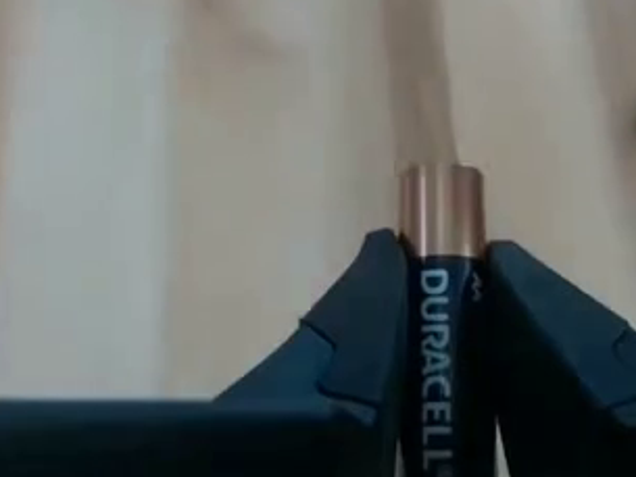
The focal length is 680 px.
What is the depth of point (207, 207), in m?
0.173
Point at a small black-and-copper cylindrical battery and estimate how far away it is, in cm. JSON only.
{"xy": [449, 436], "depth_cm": 8.3}
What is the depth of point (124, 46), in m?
0.184
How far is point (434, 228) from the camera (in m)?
0.094
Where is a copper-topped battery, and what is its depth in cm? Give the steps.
Pixel: (441, 186)
Opposite edges: (442, 165), (442, 255)
Size in pixels = 255 - 165 = 90 px
Real size ~ 1.3 cm
Distance from the camera = focal length * real size / size in pixels = 680 * 1.3 / 90 = 9.8 cm
